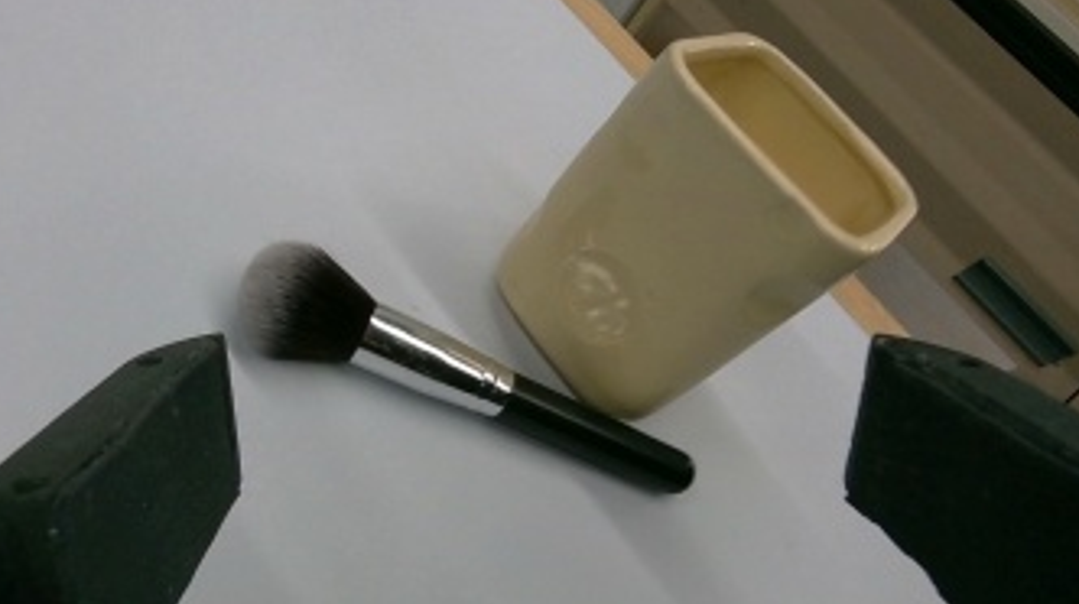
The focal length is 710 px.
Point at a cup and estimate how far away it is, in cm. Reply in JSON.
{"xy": [726, 199], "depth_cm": 18.9}
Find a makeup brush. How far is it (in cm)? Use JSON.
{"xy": [316, 316], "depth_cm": 19.9}
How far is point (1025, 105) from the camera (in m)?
1.102
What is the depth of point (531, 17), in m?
0.418
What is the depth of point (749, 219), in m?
0.187
